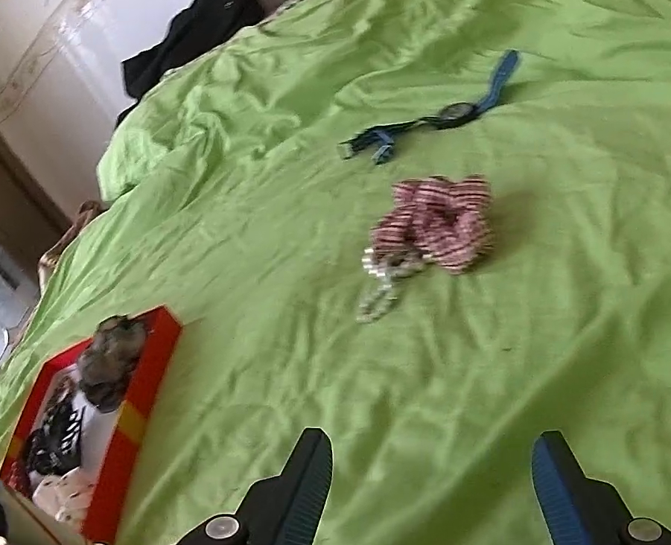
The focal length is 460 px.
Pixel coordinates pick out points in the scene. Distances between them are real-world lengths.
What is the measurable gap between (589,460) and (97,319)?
0.603m

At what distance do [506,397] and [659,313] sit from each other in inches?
3.51

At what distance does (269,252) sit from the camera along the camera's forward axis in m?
0.436

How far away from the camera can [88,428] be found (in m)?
0.393

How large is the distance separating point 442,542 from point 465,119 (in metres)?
0.399

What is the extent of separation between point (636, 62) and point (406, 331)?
325 mm

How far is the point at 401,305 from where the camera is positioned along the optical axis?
29.6cm

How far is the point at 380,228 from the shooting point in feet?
1.017

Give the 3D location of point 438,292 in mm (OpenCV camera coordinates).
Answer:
(65, 12, 287)

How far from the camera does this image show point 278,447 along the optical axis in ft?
0.860

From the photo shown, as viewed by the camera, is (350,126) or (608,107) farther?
(350,126)

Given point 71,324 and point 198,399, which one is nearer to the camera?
point 198,399

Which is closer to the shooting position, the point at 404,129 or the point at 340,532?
the point at 340,532

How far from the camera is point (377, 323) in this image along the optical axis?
0.968 ft

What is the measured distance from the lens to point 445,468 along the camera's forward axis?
0.194 meters

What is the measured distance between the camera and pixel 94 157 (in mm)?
1237

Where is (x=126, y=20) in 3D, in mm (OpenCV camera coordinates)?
(-534, -609, 908)

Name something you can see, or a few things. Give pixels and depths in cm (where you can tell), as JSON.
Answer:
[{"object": "red-and-white striped scrunchie", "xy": [447, 224], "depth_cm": 28.8}, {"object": "wristwatch", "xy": [458, 112], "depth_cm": 45.1}, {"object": "tray", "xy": [141, 410], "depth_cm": 35.1}, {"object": "coiled pearl-bead strand", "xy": [383, 284]}]
